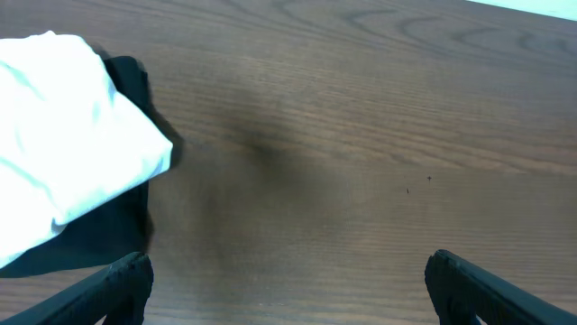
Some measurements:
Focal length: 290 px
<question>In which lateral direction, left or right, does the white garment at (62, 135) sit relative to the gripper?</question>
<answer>left</answer>
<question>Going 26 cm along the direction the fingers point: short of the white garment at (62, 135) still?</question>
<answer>no</answer>
